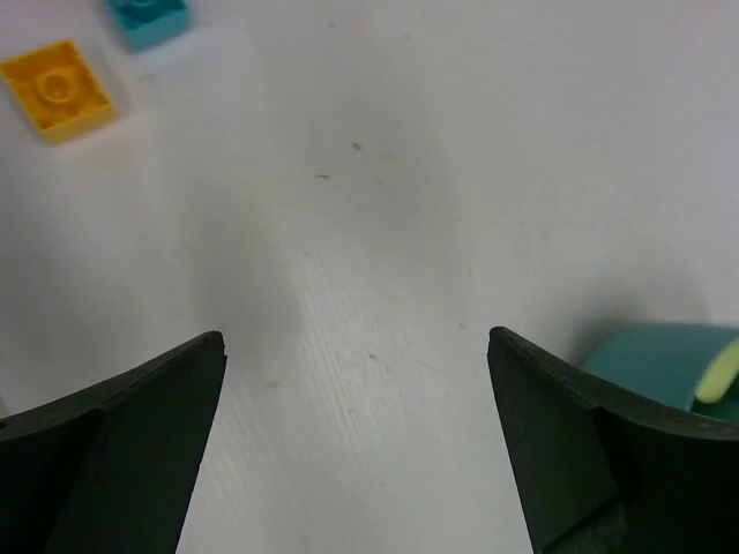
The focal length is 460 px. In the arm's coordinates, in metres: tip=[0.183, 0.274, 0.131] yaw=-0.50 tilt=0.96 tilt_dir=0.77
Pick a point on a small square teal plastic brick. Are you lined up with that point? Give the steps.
Small square teal plastic brick: pixel (147, 22)
Where the gripper would land if lowered vertically: (283, 320)
Error right in the image ≈ -0.068 m
Error up in the image ≈ 0.142 m
Image right, in the arm's axes = (cos(yaw), sin(yaw)) = (cos(-0.50), sin(-0.50)) = (0.878, -0.479)
Image up, in the arm's axes = (-sin(yaw), cos(yaw)) = (0.479, 0.878)
Move = error right × image right + error up × image up = -0.068 × (0.878, -0.479) + 0.142 × (0.479, 0.878) = (0.008, 0.157) m
Target = tip + move = (0.183, 0.274) + (0.008, 0.157) = (0.191, 0.431) m
Length of the move = √(0.008² + 0.157²) = 0.157 m
Lined up (within 0.02 m)? 0.157 ≥ 0.02, so no
